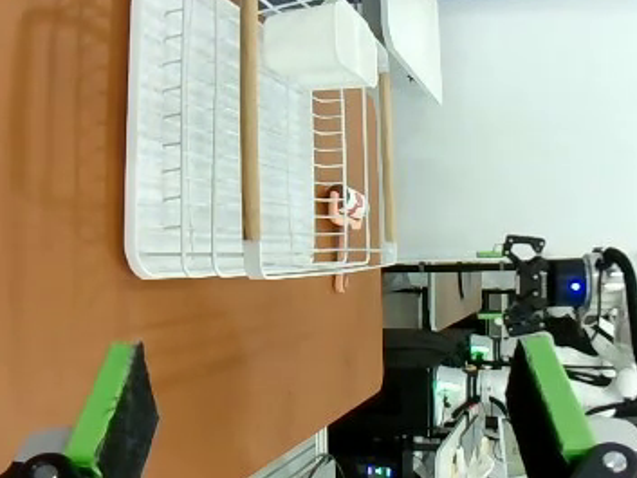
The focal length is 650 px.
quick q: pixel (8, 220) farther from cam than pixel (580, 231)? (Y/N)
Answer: N
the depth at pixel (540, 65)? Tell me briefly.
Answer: In this image, the depth of pixel (540, 65) is roughly 6.4 feet.
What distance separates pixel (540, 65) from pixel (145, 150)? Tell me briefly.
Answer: Straight-line distance, pixel (540, 65) to pixel (145, 150): 5.5 feet.
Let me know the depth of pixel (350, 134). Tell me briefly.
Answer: The camera sees pixel (350, 134) at a depth of 3.8 feet.
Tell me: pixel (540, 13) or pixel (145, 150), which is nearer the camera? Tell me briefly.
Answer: Between pixel (540, 13) and pixel (145, 150), the one that comes first in depth is pixel (145, 150).
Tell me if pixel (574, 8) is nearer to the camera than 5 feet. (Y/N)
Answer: N
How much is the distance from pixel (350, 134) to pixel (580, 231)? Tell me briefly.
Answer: Pixel (350, 134) and pixel (580, 231) sit about 3.6 feet from each other.
